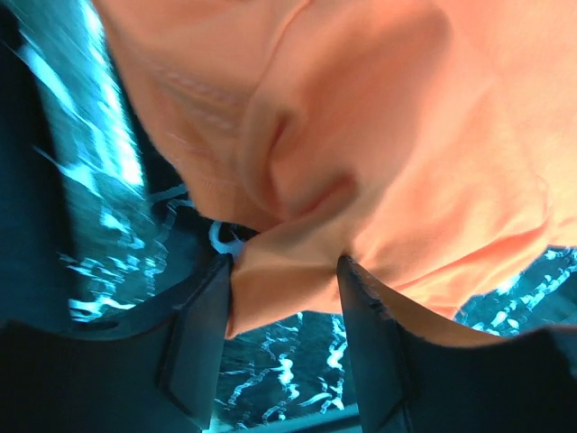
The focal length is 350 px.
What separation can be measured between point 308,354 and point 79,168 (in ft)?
0.543

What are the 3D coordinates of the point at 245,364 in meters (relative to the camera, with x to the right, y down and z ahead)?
(-0.026, 0.086, 0.208)

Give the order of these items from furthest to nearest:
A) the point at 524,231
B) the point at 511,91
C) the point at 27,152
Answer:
the point at 524,231
the point at 511,91
the point at 27,152

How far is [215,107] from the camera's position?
0.110m

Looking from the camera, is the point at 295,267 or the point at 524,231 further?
the point at 524,231

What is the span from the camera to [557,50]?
0.413 ft

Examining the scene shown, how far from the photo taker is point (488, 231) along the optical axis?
149 millimetres

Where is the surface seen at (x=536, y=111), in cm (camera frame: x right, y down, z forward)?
(9.8, -4.3, 13.8)

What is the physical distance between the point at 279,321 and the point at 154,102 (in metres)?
0.129

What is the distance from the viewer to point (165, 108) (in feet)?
0.357

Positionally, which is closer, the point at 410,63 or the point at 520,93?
the point at 410,63

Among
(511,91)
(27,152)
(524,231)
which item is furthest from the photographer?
(524,231)

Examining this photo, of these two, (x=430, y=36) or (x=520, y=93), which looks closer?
(x=430, y=36)

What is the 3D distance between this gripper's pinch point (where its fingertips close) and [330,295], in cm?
2.5

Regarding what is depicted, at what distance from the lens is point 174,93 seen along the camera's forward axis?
10.5cm

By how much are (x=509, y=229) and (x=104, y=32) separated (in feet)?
0.553

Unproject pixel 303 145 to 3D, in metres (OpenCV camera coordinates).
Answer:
(0.005, -0.025, 0.119)

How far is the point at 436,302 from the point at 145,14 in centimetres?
17.4

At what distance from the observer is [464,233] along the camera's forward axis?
146 millimetres

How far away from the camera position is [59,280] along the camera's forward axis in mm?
133

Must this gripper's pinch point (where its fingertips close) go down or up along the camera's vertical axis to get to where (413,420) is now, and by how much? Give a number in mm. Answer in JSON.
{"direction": "down", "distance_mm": 21}

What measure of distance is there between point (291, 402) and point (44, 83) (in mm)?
240

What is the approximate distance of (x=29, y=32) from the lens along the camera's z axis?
0.091m

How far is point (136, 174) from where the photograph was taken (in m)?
0.122

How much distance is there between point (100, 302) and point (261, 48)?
0.124 meters

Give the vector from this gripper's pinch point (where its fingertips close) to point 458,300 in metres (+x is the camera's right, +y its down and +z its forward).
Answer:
(0.088, 0.022, 0.030)

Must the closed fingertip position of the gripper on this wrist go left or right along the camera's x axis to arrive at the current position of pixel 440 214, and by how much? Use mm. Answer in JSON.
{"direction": "right", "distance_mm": 62}
